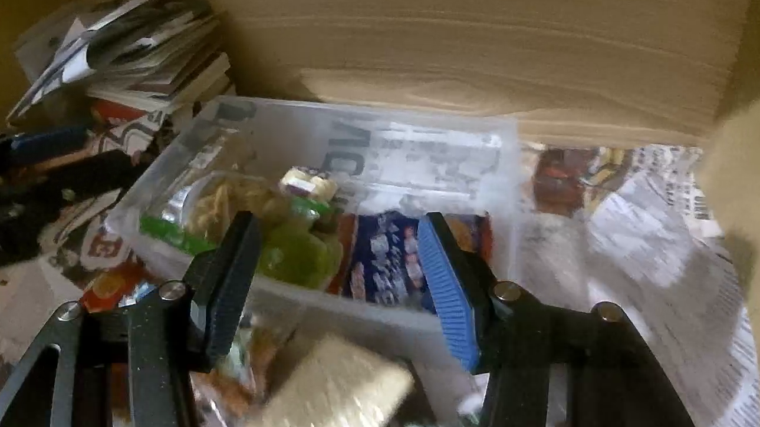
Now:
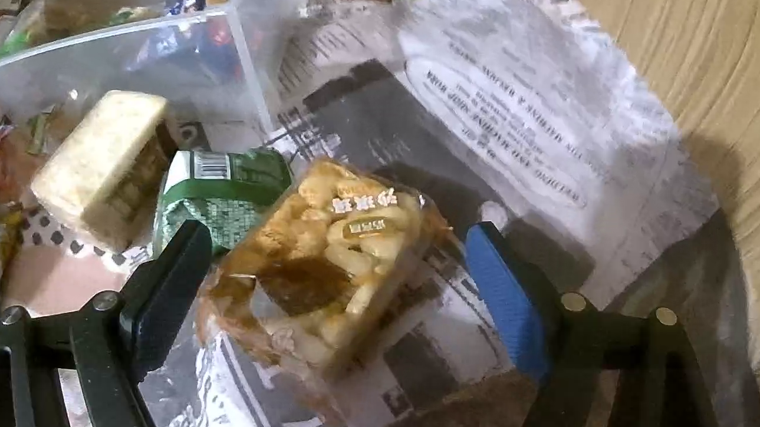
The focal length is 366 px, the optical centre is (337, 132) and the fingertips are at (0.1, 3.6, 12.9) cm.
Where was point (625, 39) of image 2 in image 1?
[748, 278]
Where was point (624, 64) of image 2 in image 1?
[738, 301]
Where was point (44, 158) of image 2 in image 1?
[252, 393]
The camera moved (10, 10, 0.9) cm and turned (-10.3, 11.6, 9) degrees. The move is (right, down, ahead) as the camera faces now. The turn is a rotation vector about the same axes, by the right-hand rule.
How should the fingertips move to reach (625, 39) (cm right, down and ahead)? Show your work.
In image 1: (748, 278)
Lens distortion: too large to triangulate
Depth ≈ 18.4 cm
Right of the camera ≈ 19.5 cm
Down from the camera ≈ -6.3 cm
From the fingertips = (right, down, depth) - fingertips = (19.5, -6.3, 18.4) - (0.1, 3.6, 12.9) = (19.4, -9.9, 5.5) cm
Would the fingertips close on that exact spot? no
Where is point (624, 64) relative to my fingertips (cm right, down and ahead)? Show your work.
In image 1: (738, 301)
Lens distortion: too large to triangulate
Depth ≈ 18.5 cm
Right of the camera ≈ 19.1 cm
Down from the camera ≈ -4.5 cm
From the fingertips = (right, down, depth) - fingertips = (19.1, -4.5, 18.5) - (0.1, 3.6, 12.9) = (19.0, -8.1, 5.6) cm
Would the fingertips close on that exact spot? no
